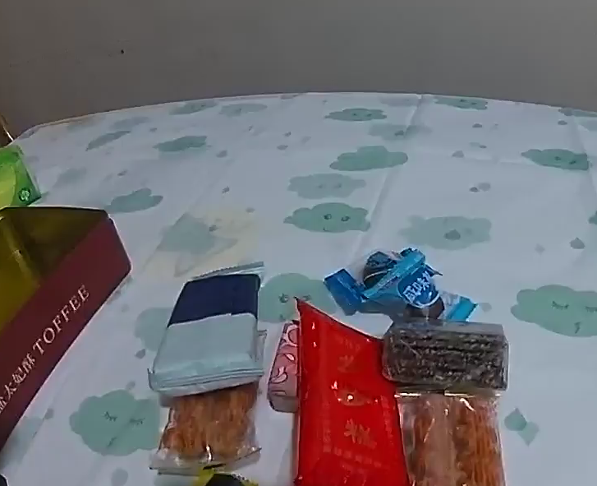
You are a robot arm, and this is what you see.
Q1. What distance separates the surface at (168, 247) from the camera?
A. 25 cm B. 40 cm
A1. B. 40 cm

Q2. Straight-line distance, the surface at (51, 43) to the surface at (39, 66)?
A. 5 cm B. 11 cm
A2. B. 11 cm

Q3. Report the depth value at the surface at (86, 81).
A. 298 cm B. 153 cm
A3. B. 153 cm

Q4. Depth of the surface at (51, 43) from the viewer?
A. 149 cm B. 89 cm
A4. A. 149 cm

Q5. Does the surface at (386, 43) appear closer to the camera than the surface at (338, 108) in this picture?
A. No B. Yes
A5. A. No

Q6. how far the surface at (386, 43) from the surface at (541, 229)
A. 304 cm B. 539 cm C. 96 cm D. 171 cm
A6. C. 96 cm

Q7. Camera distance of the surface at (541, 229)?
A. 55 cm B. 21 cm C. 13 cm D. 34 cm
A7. D. 34 cm

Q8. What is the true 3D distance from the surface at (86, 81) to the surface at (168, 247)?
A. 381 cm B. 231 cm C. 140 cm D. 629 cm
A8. C. 140 cm

